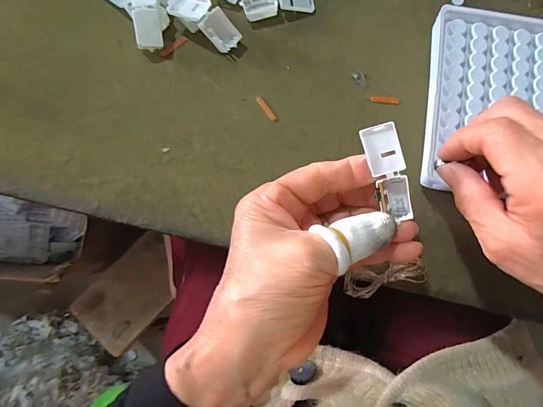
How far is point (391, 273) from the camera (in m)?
0.241
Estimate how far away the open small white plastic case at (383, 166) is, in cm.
21.1
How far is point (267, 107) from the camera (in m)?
0.274
